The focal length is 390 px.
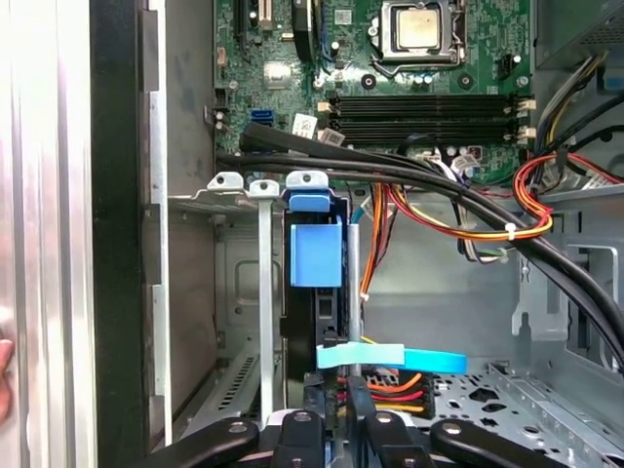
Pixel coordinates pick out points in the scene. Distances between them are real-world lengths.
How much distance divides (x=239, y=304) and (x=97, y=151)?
0.193 meters

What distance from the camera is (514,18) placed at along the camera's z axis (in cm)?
29.6

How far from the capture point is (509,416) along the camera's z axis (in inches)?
9.29

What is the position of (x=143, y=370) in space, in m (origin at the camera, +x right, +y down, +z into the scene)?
(-0.065, 0.051, 0.148)

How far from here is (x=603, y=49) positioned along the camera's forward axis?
10.70 inches

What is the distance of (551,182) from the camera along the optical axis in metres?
0.290

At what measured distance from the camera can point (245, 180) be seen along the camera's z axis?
0.969 feet

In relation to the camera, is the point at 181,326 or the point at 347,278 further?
the point at 181,326

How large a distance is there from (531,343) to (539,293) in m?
0.066

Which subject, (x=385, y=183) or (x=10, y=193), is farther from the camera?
(x=10, y=193)

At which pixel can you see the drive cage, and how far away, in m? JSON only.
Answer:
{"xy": [226, 293], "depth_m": 0.315}

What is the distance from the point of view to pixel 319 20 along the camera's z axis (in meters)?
0.275

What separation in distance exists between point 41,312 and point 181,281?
177 mm

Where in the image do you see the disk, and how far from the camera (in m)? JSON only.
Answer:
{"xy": [314, 310], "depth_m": 0.165}

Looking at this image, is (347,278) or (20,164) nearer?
(347,278)

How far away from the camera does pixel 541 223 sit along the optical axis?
0.218m

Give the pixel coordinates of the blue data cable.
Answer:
[409, 360]

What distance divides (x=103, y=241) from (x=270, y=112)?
18.6cm

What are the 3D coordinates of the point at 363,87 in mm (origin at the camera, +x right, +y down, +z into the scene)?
(39, -118, 298)

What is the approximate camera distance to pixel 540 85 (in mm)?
304
